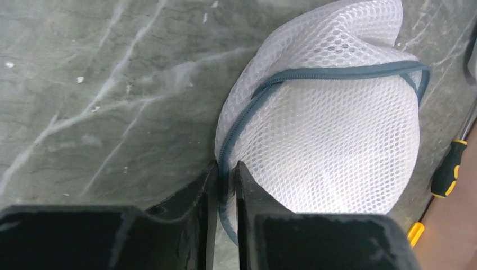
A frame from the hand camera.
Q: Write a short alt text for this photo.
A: Gripper over a mesh bag on a marbled surface
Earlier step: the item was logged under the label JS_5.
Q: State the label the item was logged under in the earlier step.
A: The item was logged under the label JS_5.
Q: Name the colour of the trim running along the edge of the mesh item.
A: Blue-grey
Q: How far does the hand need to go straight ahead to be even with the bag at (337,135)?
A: 2.1cm
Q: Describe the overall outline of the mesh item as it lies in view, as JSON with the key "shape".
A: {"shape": "irregular, with a rounded edge"}
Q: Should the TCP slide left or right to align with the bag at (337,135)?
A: right
